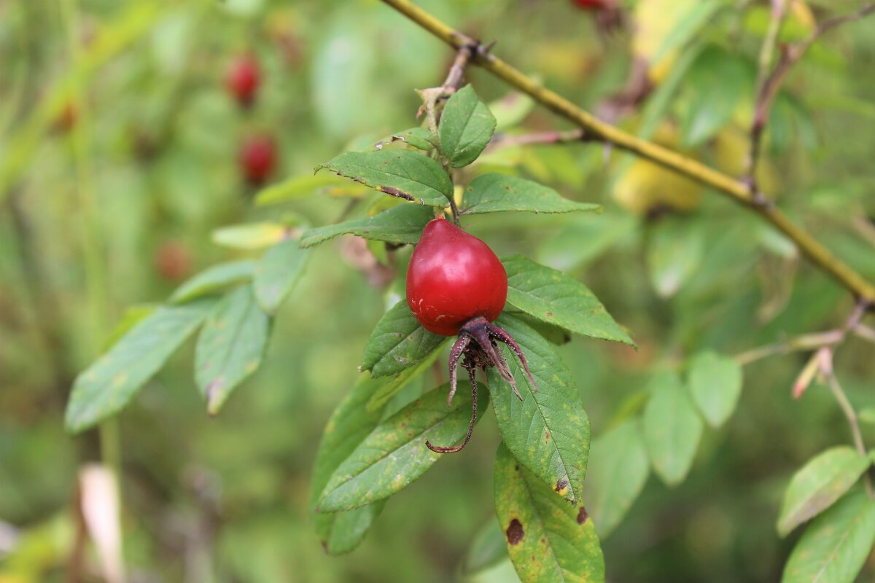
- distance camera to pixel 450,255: 7.8 inches
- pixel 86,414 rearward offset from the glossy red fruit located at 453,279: 2.5 inches
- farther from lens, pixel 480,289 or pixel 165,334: pixel 165,334
